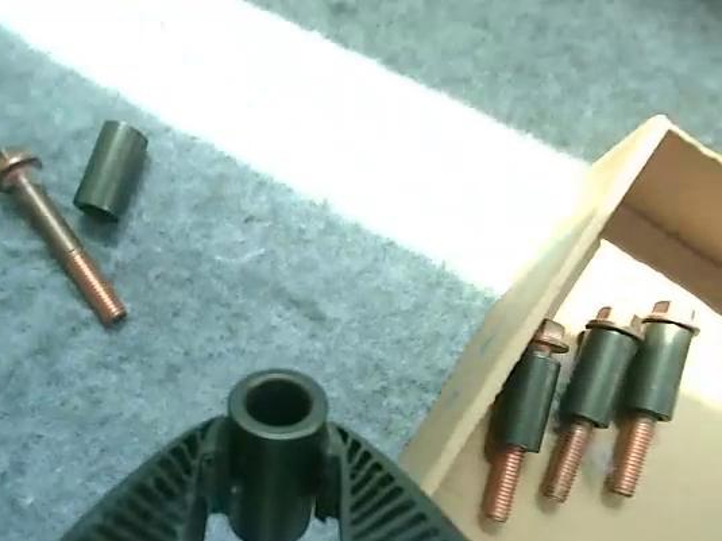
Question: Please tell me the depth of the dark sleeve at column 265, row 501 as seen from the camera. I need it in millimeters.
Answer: 121 millimeters

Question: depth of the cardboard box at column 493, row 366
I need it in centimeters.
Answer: 19.0 centimeters

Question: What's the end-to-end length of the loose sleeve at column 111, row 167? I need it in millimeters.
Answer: 36 millimeters

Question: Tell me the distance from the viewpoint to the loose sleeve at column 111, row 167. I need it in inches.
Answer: 8.9 inches

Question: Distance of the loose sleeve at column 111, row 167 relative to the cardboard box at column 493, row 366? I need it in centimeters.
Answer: 15.3 centimeters

